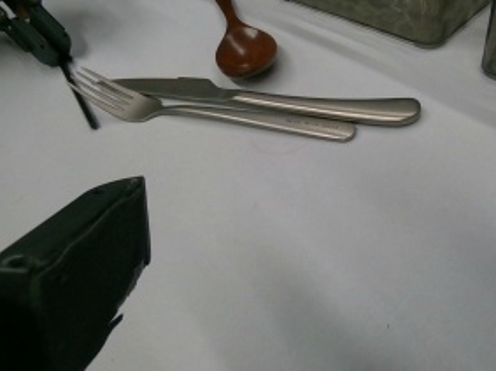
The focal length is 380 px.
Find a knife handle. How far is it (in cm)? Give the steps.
Position in the image: (384, 112)
Edge pixels: (256, 105), (419, 113)
Size in the image = sqrt((419 - 256)^2 + (113 - 105)^2) = 163 px
Actual size: about 9.2 cm
Distance from the camera = focal length * actual size / size in the image = 380 * 9.2 / 163 = 21.4 cm
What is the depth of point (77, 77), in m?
0.305
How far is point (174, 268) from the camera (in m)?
0.173
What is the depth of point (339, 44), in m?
0.255
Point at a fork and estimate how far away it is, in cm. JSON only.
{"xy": [132, 105], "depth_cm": 25.5}
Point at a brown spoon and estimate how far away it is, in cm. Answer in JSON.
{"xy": [248, 48], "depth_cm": 24.2}
